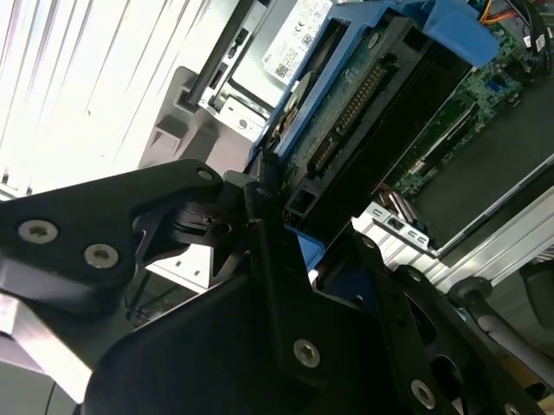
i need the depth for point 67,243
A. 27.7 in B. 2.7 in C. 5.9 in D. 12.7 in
B
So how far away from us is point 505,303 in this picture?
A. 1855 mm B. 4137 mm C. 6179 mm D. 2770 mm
A
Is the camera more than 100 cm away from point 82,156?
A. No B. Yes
A
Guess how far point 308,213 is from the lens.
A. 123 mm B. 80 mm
A
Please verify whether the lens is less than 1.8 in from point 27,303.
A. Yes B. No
B
